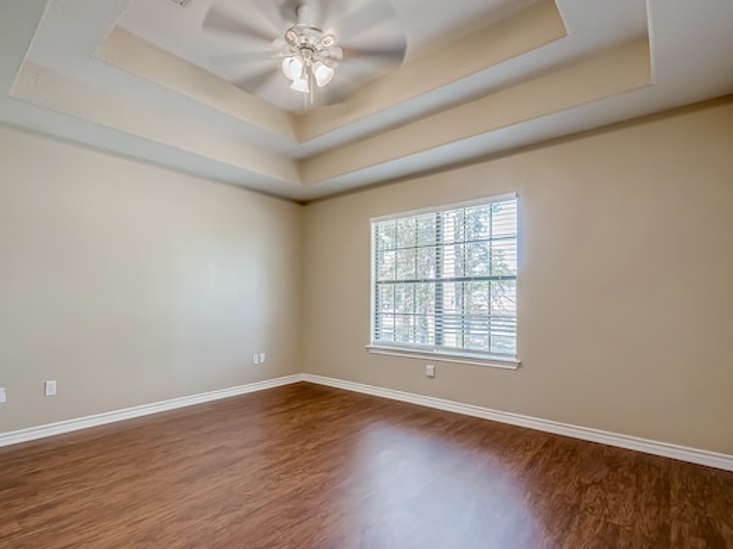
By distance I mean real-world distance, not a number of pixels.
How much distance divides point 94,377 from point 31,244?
1299mm

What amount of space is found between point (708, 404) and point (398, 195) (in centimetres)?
332

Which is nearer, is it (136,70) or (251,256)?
(136,70)

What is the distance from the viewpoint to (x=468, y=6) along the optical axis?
260 cm

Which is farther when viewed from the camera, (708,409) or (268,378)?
(268,378)

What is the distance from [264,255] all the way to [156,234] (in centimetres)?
140

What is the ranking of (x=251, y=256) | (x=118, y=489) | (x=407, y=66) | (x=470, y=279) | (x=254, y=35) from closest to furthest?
(x=118, y=489)
(x=254, y=35)
(x=407, y=66)
(x=470, y=279)
(x=251, y=256)

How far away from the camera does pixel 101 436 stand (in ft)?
10.6

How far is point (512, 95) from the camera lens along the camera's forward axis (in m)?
3.21

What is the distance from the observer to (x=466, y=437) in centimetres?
330

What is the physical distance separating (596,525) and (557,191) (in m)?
2.58

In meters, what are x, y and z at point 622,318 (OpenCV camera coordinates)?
(2.04, 0.36, 3.17)

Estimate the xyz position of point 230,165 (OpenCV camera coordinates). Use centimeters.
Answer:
(-145, -114, 408)

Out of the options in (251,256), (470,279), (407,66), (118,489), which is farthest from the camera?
(251,256)

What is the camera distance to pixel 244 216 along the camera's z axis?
489 cm

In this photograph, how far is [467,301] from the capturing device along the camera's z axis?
4.11 meters

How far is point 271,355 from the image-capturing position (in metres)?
5.15

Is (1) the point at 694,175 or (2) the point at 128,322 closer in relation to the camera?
(1) the point at 694,175

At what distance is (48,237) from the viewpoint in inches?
130

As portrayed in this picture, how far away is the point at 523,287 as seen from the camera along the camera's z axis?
367 cm

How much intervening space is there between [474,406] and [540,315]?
113 centimetres

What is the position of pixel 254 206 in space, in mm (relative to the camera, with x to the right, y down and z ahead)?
(-1468, -879, 5015)

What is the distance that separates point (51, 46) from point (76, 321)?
7.26 ft
